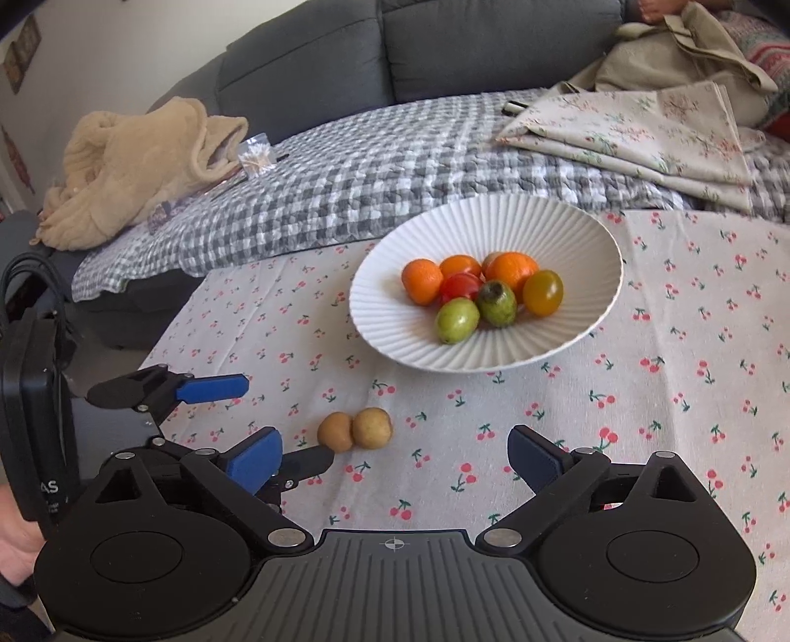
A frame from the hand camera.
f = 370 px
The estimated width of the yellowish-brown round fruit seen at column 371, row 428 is 0.03m.
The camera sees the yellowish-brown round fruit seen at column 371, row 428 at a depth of 0.23m.
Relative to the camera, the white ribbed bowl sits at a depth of 0.28m.
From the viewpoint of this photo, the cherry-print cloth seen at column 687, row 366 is 0.20m away.
